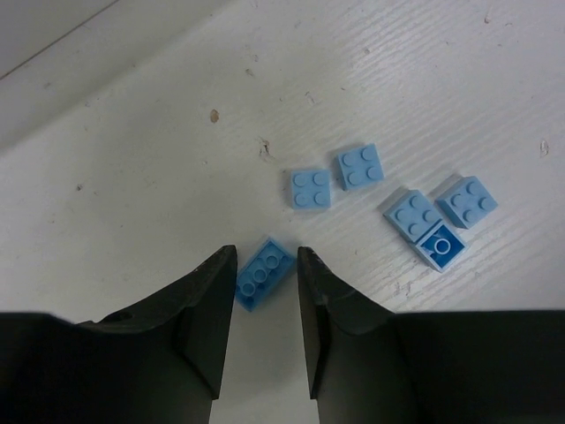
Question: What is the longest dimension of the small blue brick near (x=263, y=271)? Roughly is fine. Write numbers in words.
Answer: Thirty millimetres

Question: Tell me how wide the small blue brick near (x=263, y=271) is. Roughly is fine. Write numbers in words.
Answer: Fifteen millimetres

